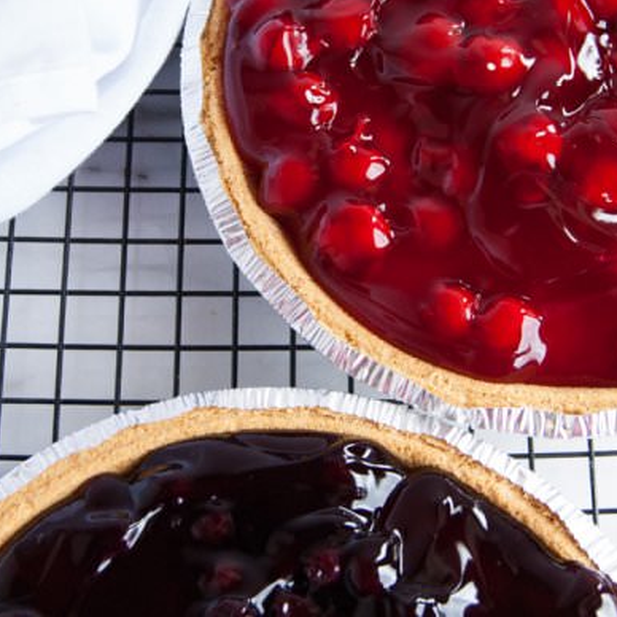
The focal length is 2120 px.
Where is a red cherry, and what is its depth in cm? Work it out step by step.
Pixel: (353, 234)
Edge pixels: (315, 240), (390, 229)
Apparent size = sqrt((390 - 315)**2 + (240 - 229)**2) = 76 px
Actual size ~ 2.0 cm
Depth = focal length * actual size / apparent size = 2120 * 2.0 / 76 = 55.8 cm
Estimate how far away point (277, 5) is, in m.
0.589
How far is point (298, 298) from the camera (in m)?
0.572
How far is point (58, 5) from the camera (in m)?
0.577
